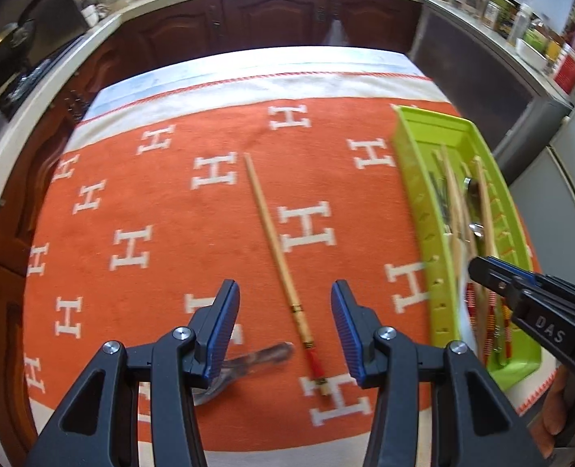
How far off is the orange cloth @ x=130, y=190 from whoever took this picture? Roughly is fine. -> 24 cm
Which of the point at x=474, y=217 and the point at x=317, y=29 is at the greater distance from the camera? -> the point at x=317, y=29
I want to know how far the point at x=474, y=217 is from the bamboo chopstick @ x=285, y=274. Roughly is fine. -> 21 cm
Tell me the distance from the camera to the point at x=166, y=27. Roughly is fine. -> 55 cm
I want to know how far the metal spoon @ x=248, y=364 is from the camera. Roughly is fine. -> 17 cm
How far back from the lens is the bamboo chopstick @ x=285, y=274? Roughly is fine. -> 20 cm
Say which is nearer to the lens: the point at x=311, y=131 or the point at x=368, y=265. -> the point at x=368, y=265
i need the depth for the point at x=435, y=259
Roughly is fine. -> 18 cm
